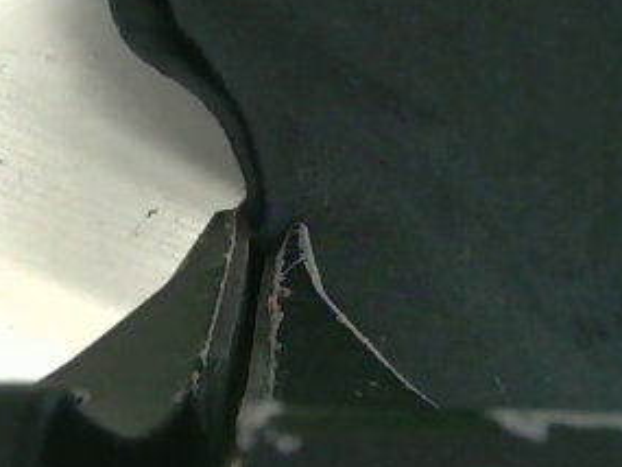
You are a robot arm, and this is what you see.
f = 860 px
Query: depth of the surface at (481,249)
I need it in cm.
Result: 34.4
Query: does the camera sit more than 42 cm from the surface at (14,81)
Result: Nope
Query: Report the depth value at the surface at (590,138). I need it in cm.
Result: 35.4
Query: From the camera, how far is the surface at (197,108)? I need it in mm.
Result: 260
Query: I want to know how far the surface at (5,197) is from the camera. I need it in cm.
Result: 24.2
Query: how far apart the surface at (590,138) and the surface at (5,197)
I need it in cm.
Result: 23.2
